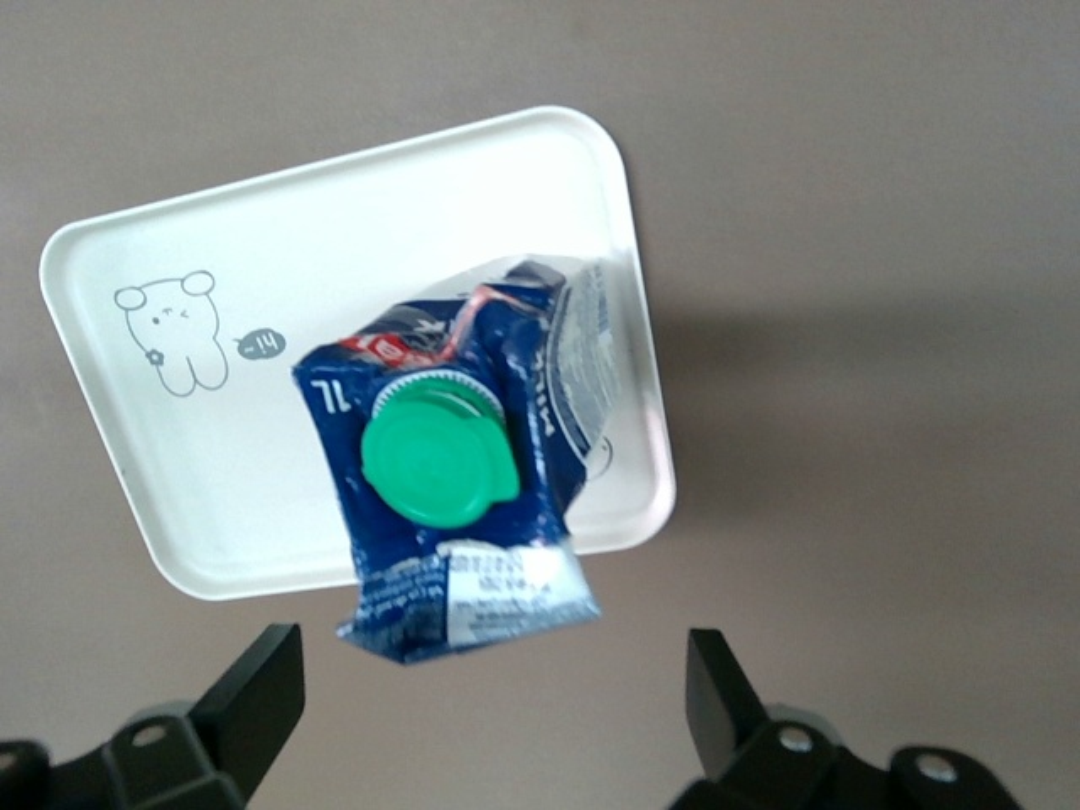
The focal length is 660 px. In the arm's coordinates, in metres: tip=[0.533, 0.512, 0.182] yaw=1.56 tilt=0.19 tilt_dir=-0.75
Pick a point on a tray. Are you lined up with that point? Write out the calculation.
Tray: pixel (340, 238)
Where the gripper would land: (565, 432)
Error right in the image ≈ -0.110 m
Error up in the image ≈ 0.100 m
Image right, in the arm's axes = (cos(yaw), sin(yaw)) = (cos(1.56), sin(1.56)) = (0.011, 1.000)
Image up, in the arm's axes = (-sin(yaw), cos(yaw)) = (-1.000, 0.011)
Move = error right · image right + error up · image up = -0.110 · (0.011, 1.000) + 0.100 · (-1.000, 0.011) = (-0.101, -0.109) m
New position = tip + move = (0.533, 0.512) + (-0.101, -0.109) = (0.432, 0.403) m
Length of the move = √((-0.101)² + (-0.109)²) = 0.149 m
Lined up (within 0.02 m)? 0.149 ≥ 0.02, so no
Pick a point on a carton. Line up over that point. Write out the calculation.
Carton: pixel (449, 471)
Where the gripper would land: (565, 432)
Error right in the image ≈ -0.010 m
Error up in the image ≈ 0.048 m, after correcting for the viewing angle (in raw pixels, the point is below the landing spot)
Image right, in the arm's axes = (cos(yaw), sin(yaw)) = (cos(1.56), sin(1.56)) = (0.011, 1.000)
Image up, in the arm's axes = (-sin(yaw), cos(yaw)) = (-1.000, 0.011)
Move = error right · image right + error up · image up = -0.010 · (0.011, 1.000) + 0.048 · (-1.000, 0.011) = (-0.048, -0.009) m
New position = tip + move = (0.533, 0.512) + (-0.048, -0.009) = (0.485, 0.503) m
Length of the move = √((-0.048)² + (-0.009)²) = 0.049 m
Already lined up (within 0.02 m)? 0.049 ≥ 0.02, so no
